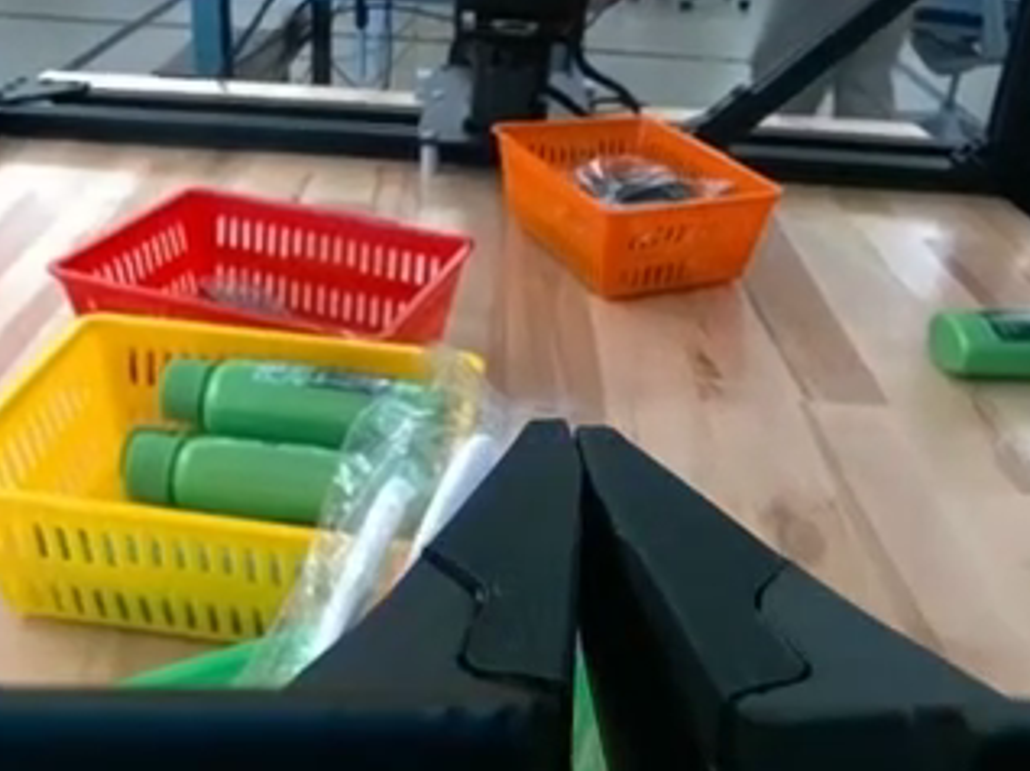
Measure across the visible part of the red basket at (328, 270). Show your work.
Real span ≈ 19.0 cm
Opposite edges: (91, 246), (458, 280)
Span in pixels = √((458 − 91)² + (280 − 246)²) = 369 px
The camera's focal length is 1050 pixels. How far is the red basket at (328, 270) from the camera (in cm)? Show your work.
Depth = focal length × real span / span in pixels = 1050 × 19.0 / 369 = 54.1 cm
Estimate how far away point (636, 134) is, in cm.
79.7
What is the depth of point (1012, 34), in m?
0.835
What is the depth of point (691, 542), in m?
0.077
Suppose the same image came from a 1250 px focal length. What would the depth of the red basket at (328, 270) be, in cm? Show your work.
Depth = focal length × real span / span in pixels = 1250 × 19.0 / 369 = 64.4 cm
